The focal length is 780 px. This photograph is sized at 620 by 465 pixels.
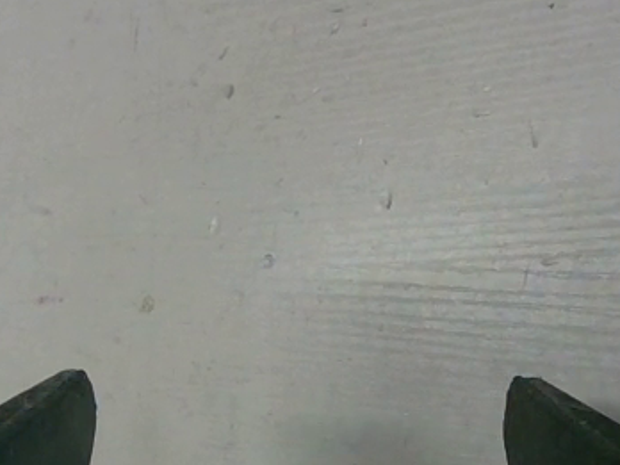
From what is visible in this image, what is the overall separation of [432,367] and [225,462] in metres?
0.066

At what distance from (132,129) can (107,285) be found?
50 millimetres

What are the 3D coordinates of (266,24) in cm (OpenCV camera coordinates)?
(-1.2, -6.0, 22.8)

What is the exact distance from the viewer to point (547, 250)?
17.9 cm

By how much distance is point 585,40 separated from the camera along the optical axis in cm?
18.4

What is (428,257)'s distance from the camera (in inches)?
7.59

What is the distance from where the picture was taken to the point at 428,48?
7.95 inches

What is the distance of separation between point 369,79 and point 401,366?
0.250 feet

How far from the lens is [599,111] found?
179 mm

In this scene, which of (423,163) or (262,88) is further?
(262,88)

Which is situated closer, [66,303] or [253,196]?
[253,196]

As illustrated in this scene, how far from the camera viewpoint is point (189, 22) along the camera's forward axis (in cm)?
24.1

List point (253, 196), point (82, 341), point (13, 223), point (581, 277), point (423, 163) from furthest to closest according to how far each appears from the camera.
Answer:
1. point (13, 223)
2. point (82, 341)
3. point (253, 196)
4. point (423, 163)
5. point (581, 277)

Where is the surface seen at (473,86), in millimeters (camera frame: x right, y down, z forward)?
(40, -36, 195)

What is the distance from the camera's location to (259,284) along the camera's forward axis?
21.5 centimetres

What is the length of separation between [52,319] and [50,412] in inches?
5.27

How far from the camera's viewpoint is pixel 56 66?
26.6cm

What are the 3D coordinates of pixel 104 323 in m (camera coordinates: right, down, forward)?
(-0.064, 0.028, 0.239)

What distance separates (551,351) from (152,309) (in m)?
0.117

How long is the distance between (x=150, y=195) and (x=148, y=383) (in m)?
0.057

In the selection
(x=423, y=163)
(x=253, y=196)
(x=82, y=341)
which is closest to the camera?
(x=423, y=163)

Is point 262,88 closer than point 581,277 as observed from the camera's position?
No

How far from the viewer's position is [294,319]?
0.208 metres
